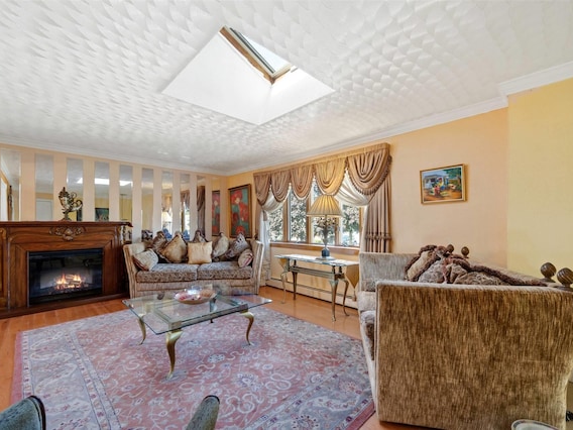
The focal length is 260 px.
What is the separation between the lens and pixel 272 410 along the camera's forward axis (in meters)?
1.74

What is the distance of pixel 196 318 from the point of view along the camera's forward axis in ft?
7.42

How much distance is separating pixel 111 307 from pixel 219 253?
70.6 inches

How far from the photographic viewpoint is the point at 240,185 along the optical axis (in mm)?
5944

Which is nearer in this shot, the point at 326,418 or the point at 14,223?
the point at 326,418

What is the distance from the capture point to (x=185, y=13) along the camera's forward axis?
159 cm

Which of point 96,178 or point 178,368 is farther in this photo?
point 96,178

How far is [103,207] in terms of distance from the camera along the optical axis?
15.4 feet

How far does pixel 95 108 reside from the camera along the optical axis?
290 centimetres

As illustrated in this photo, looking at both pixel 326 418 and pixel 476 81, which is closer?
pixel 326 418

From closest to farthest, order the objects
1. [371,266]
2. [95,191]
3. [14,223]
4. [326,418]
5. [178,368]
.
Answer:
[326,418] → [178,368] → [371,266] → [14,223] → [95,191]

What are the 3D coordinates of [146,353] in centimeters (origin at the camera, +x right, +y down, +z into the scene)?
(-131, 131, 250)

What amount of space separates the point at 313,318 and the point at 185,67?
10.1 ft

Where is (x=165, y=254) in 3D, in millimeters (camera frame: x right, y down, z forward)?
(-2130, 708, 4716)

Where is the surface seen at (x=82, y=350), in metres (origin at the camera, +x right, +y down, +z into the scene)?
(-1.95, 1.30, 2.56)

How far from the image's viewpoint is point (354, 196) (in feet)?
12.5

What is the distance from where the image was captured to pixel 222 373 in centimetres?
216

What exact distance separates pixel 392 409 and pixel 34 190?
538 centimetres

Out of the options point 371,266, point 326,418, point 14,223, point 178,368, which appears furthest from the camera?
point 14,223

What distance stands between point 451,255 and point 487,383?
3.30 feet

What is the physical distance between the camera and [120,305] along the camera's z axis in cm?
404

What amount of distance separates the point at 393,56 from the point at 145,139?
3.54 meters

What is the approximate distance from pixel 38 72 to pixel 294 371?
324 cm
